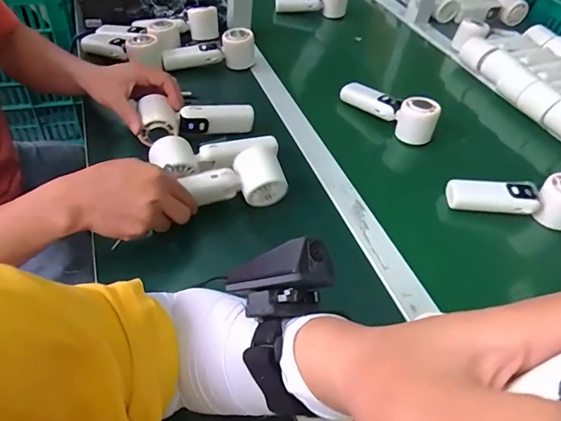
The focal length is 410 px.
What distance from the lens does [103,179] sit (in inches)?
15.54

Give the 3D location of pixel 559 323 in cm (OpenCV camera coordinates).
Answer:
(9.8, 4.0, 15.2)

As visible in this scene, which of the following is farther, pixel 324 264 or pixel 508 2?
pixel 508 2

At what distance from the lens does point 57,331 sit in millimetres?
201

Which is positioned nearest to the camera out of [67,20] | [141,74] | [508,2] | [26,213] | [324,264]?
[324,264]

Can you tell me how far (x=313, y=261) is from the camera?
23.3cm

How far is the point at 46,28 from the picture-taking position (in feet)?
2.930

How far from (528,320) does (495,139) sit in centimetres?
72.5

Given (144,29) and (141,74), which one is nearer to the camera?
(141,74)

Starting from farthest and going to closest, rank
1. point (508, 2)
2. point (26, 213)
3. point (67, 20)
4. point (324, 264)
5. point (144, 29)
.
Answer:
1. point (508, 2)
2. point (67, 20)
3. point (144, 29)
4. point (26, 213)
5. point (324, 264)

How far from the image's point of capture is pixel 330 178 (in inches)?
21.77

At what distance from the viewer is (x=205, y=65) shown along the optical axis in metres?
0.738

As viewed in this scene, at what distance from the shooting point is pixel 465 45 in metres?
0.838

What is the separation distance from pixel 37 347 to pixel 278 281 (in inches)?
4.97

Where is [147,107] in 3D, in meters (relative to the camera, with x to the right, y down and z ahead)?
(-0.183, -0.141, 0.548)

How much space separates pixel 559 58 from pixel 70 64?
2.888 ft

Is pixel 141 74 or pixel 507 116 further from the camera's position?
pixel 507 116

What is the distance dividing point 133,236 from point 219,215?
12.6 cm

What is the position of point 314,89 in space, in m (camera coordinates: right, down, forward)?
(0.099, -0.358, 1.229)

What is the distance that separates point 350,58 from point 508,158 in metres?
0.516

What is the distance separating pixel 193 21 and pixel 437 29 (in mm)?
611

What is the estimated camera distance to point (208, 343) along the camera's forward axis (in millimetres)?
277

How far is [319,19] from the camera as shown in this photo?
3.260 feet
